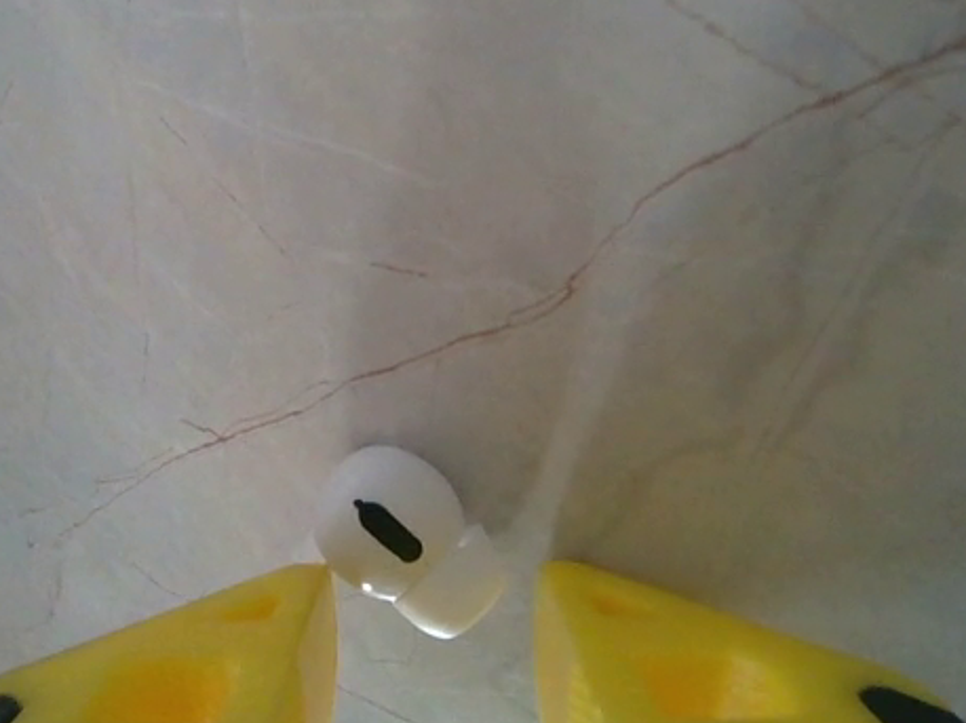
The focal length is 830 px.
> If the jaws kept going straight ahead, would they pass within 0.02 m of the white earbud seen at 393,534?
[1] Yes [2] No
[1]
